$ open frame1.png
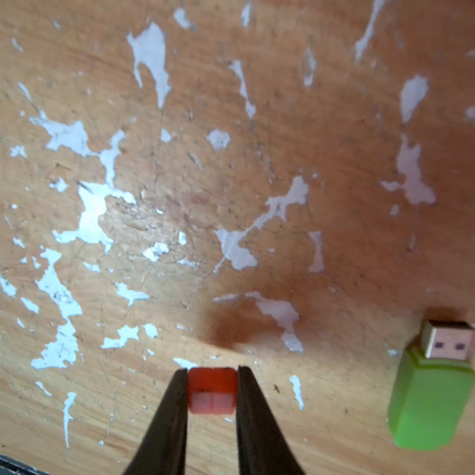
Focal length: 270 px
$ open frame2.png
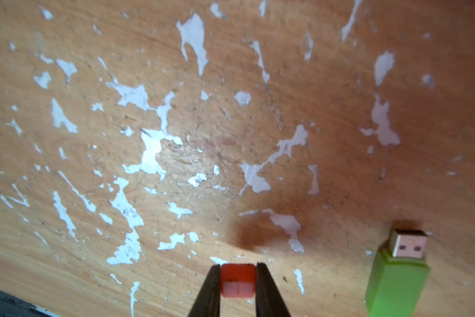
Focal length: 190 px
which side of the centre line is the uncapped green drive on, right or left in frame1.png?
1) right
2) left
1
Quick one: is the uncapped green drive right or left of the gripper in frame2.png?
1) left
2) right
2
